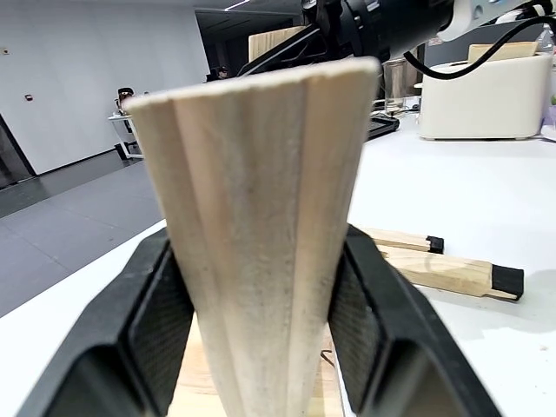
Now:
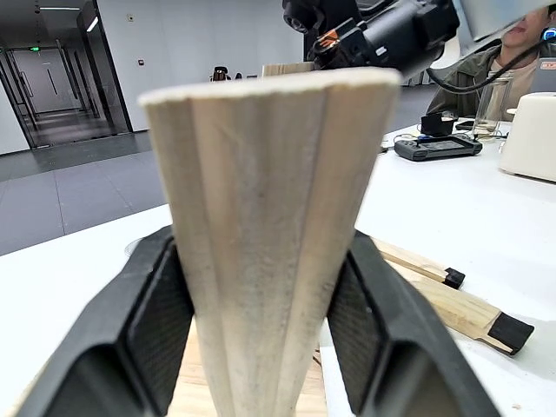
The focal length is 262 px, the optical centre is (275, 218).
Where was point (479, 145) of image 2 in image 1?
[397, 121]
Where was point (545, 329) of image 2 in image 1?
[528, 268]
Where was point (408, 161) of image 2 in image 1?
hidden
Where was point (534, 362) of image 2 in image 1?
[536, 301]
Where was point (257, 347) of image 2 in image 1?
moved
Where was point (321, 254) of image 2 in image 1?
moved
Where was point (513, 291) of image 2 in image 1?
[487, 242]
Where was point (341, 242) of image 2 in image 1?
on the gripper
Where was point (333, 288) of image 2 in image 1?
on the gripper
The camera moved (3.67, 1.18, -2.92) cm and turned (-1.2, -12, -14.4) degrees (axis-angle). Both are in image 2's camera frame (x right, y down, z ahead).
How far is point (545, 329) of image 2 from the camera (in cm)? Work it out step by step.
Same point in image 1: (528, 268)
Lens distortion: small
Corrected for the turn = (528, 268) rotated by (1.2, 12, 14.4) degrees = (631, 361)
Shift in x = 631 − 545 = 86 px
Pixels from centre = 631 − 275 = 356 px
Depth = (focal length × move right − pixels from centre × move ahead) / shift = (262 × 3.67 − 356 × (-2.92)) / 86 = (961.54 − (-1039.52)) / 86 = 2001.06 / 86 = 23.3 cm
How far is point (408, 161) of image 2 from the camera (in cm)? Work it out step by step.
Same point in image 1: hidden, so can't triangulate
Depth by eye ≈ 70.3 cm
